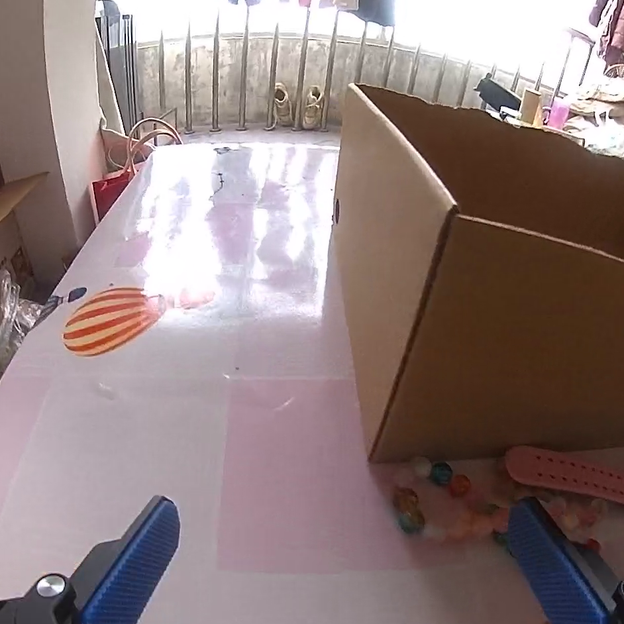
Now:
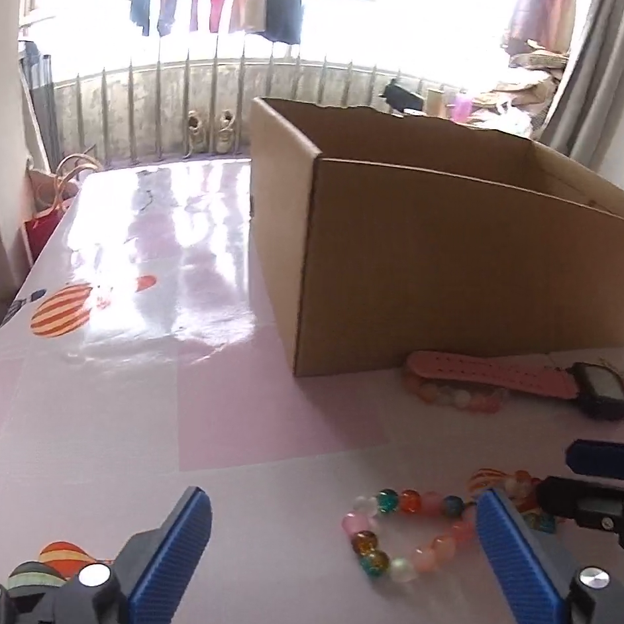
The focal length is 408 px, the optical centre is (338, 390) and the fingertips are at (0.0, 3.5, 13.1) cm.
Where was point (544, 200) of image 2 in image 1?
out of view
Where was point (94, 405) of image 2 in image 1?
[124, 461]
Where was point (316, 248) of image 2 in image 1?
[429, 319]
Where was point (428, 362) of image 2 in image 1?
[528, 464]
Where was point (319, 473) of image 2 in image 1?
[381, 596]
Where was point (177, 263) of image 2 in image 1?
[242, 276]
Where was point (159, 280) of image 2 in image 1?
[219, 296]
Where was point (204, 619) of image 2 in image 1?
out of view
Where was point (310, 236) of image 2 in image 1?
[425, 307]
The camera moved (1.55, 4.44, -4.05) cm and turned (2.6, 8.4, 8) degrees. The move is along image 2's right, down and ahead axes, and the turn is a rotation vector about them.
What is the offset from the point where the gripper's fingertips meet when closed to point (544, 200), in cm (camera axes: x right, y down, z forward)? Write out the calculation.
Match in image 1: out of view, so can't triangulate
Depth ≈ 16.0 cm
Right of the camera ≈ 9.8 cm
Down from the camera ≈ -9.0 cm
From the fingertips = (right, down, depth) − fingertips = (9.8, -9.0, 16.0) − (0.0, 3.5, 13.1) = (9.8, -12.5, 2.9) cm
Between the fingers? no
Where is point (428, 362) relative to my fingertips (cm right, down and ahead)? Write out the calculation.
Match in image 1: (528, 464)
Lens distortion: significant, but it mostly cancels in the depth
With the camera's turn undone = (528, 464) rotated by (-2.6, -8.4, -8) degrees = (470, 457)
Shift in y = 457 − 362 = 95 px
Pixels from centre = 457 − 390 = 67 px
Depth = (focal length × move down − pixels from centre × move ahead) ÷ shift = (408 × 4.44 − 67 × (-4.05)) ÷ 95 = (1811.52 − (-271.35)) ÷ 95 = 2082.87 ÷ 95 = 21.9 cm
Right of the camera = (x − centre x) × depth ÷ focal length = (428 − 338) × 21.9 ÷ 408 = 4.8 cm
Down from the camera = (y − centre y) × depth ÷ focal length = (362 − 390) × 21.9 ÷ 408 = -1.5 cm
From the fingertips = (right, down, depth) − fingertips = (4.8, -1.5, 21.9) − (0.0, 3.5, 13.1) = (4.8, -5.0, 8.8) cm
Between the fingers? no
